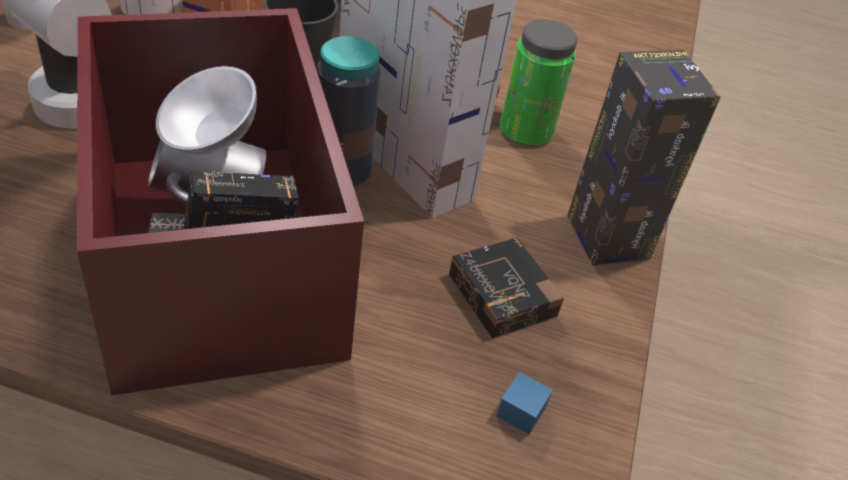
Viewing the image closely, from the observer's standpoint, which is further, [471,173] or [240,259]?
[471,173]

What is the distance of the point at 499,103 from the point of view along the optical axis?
1060mm

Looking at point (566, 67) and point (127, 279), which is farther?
point (566, 67)

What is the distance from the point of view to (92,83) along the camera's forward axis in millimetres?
737

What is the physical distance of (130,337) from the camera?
2.179ft

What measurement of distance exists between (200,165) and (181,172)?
18mm

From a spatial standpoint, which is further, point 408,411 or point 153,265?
point 408,411

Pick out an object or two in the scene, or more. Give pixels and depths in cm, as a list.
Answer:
- jar (538,82): 93.9 cm
- box (505,287): 80.6 cm

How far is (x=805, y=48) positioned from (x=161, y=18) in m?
2.215

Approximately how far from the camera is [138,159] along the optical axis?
90.4cm

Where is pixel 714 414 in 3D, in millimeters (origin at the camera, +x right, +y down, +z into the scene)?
(520, 312, 1550)

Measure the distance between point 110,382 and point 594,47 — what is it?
780 millimetres

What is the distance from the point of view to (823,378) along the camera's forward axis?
1.639 m

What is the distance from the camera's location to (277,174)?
917 millimetres

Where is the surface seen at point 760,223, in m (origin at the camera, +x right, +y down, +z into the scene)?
(0.754, -0.037, 1.939)

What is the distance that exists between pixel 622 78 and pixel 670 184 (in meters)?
0.113

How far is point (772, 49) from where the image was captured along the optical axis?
8.178 ft

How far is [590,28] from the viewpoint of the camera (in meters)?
1.213
